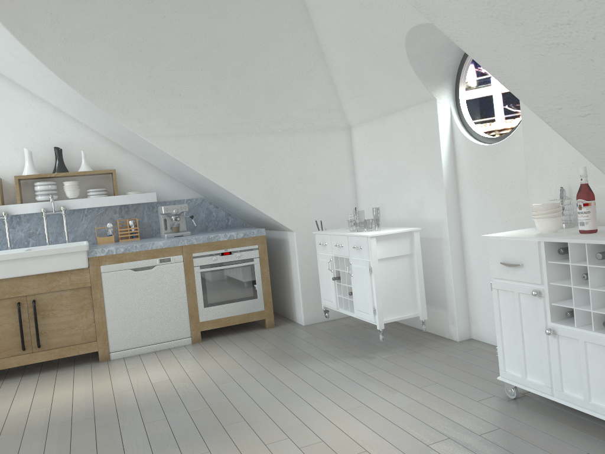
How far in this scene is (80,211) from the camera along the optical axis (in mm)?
5273

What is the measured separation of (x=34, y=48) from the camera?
3651mm

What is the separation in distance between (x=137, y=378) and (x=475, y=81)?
38851 mm

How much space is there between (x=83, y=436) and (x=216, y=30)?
9.36 ft

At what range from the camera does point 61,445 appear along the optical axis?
2884 millimetres

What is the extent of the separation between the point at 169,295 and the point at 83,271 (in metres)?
0.76

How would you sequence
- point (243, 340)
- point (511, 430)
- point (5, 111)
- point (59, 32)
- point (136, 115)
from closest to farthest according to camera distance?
point (511, 430), point (59, 32), point (136, 115), point (243, 340), point (5, 111)

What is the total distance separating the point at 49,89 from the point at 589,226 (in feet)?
14.0

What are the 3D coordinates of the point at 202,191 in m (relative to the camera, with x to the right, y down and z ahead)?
(-1.04, -0.21, 5.47)

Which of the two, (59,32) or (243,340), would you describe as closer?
(59,32)

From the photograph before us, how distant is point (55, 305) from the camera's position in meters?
4.34

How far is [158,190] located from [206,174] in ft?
3.74

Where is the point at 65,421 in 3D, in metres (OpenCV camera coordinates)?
(-1.45, 1.29, 3.22)

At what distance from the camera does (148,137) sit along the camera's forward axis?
14.7 feet

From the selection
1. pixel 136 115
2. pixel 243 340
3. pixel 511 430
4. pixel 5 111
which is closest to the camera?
pixel 511 430

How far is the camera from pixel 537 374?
2688 mm

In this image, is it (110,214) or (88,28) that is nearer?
(88,28)

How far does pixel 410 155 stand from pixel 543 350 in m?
2.12

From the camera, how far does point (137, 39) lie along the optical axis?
3.81 m

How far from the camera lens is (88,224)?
5301 millimetres

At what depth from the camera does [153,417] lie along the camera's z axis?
124 inches

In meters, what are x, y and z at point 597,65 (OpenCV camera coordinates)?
(0.67, -0.33, 1.18)

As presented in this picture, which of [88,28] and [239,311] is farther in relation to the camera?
[239,311]
